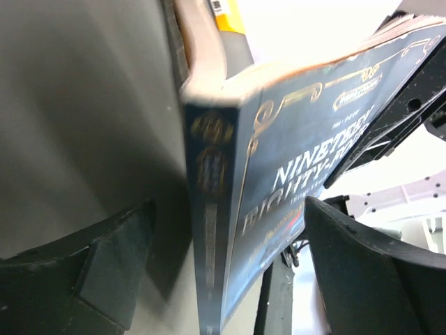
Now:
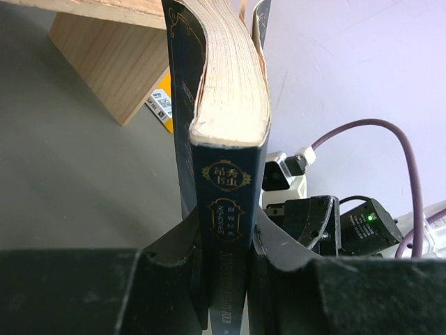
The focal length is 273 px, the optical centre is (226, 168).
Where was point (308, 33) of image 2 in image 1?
out of view
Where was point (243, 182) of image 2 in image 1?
moved
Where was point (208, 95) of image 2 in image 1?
moved
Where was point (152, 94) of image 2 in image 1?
out of view
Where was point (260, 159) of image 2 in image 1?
moved
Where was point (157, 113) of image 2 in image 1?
[212, 1]
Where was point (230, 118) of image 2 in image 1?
moved
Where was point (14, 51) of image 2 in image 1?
out of view
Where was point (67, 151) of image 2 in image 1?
out of view
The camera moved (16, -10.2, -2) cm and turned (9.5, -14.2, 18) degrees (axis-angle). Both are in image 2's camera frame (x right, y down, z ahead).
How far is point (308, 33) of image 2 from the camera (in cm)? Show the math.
In image 1: out of view, so can't triangulate
Estimated depth ≈ 64.0 cm
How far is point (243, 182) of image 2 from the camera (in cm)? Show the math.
In image 1: it moved, so can't triangulate
Estimated depth ≈ 6.8 cm
